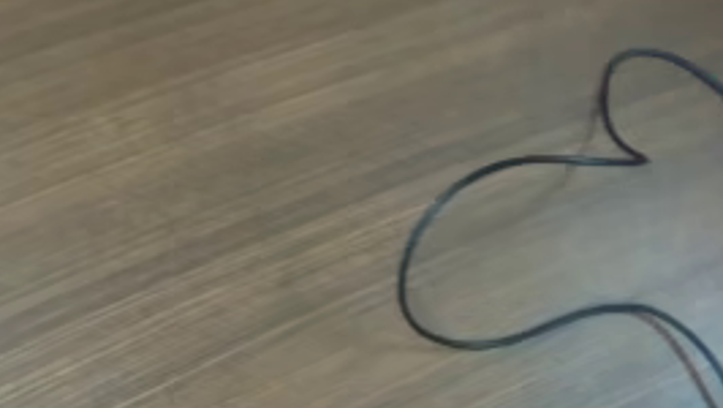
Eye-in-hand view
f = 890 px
Question: Point (207,77) from point (678,286), distance in centimetres? Roughly is fine.
Answer: Approximately 27 cm

Question: Give me the direct distance from point (547,1) to point (330,376). (in centimetres) Roughly is fine.
Answer: Approximately 26 cm

Question: Of point (85,360) and point (207,77), which sits deeper in the scene?
Answer: Point (207,77)

